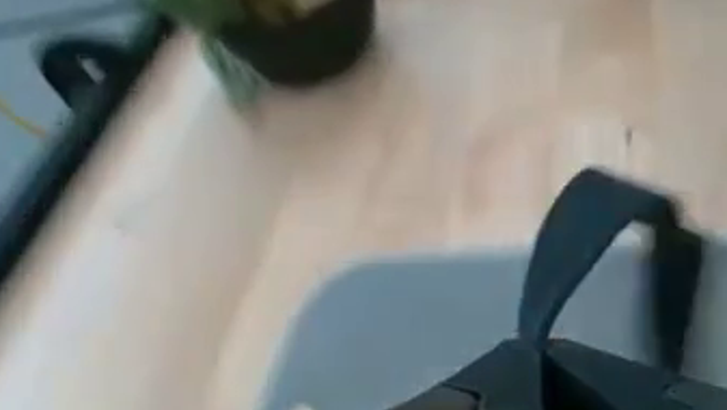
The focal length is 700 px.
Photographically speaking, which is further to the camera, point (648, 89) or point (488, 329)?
point (648, 89)

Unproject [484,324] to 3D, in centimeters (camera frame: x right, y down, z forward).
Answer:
(3.7, 3.6, 20.7)

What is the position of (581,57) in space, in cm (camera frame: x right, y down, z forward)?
(11.5, -7.8, 35.9)

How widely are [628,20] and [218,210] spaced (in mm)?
242

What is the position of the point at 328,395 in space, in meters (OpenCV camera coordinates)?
(-0.010, 0.056, 0.205)

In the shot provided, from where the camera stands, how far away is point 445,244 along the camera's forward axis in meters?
0.308

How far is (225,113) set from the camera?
0.453m

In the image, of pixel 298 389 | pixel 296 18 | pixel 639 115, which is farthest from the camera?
pixel 296 18

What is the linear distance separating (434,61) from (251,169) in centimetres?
12.1

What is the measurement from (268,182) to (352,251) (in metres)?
0.084

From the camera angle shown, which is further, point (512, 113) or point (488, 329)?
point (512, 113)

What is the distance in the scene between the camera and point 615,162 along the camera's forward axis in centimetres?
30.1

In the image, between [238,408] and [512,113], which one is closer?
[238,408]

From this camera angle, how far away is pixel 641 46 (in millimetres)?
348

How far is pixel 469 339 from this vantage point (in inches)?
8.43

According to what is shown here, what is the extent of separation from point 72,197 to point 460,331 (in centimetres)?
31.9

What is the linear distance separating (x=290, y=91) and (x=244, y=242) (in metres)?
0.121

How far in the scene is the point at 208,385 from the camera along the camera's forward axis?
308 millimetres

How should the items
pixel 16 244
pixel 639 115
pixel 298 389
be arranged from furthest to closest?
pixel 16 244, pixel 639 115, pixel 298 389

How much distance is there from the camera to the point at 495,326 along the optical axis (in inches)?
8.12

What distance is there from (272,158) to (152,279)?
91 mm

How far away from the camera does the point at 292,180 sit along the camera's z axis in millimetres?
381

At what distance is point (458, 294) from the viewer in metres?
0.202
